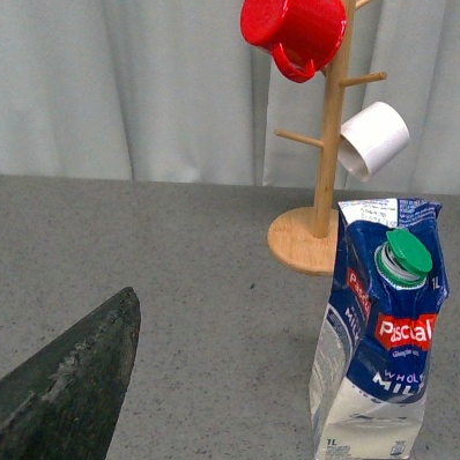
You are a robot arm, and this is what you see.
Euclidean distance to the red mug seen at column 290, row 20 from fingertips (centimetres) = 33
